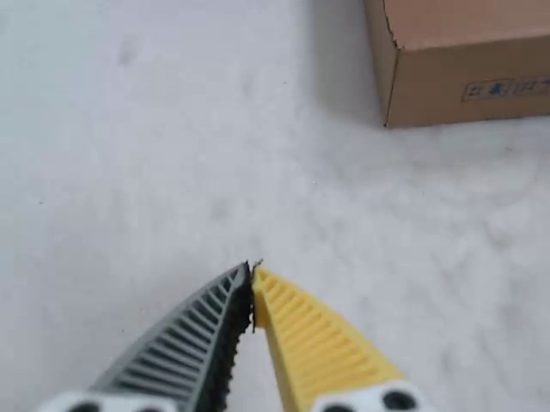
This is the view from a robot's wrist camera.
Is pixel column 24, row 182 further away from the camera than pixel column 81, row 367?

yes

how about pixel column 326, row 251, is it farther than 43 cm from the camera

no

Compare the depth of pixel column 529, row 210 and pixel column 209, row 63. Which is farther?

pixel column 209, row 63

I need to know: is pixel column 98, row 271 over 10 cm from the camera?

yes

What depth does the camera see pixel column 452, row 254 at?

16.2 cm

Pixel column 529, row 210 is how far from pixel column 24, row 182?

25.4 cm

